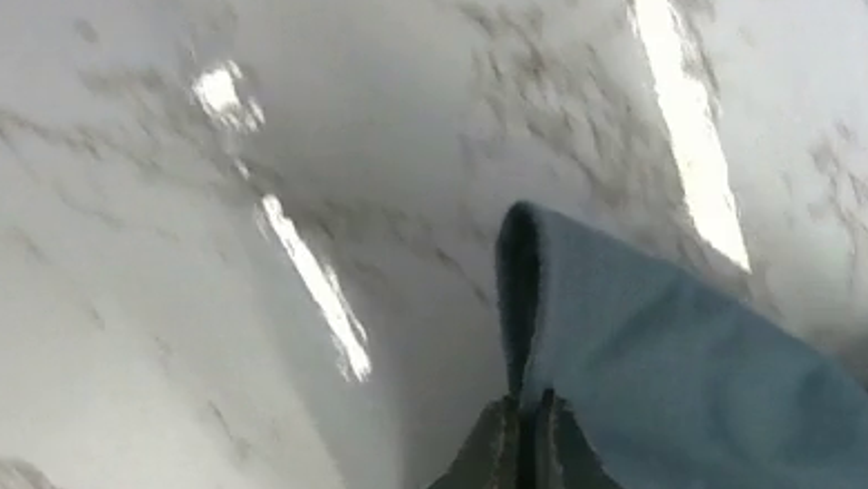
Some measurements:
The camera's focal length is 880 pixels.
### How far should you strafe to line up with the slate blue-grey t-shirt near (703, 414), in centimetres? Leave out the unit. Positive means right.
4.4

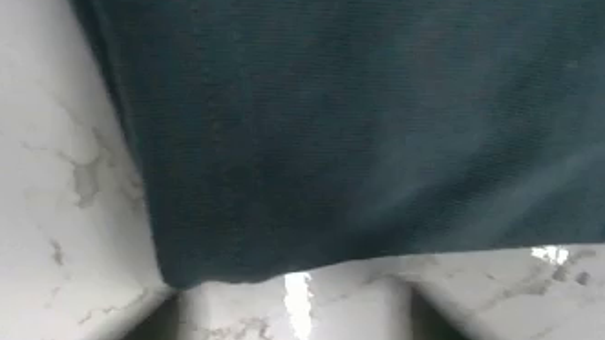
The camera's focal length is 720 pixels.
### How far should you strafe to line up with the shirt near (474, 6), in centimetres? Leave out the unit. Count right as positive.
2.9

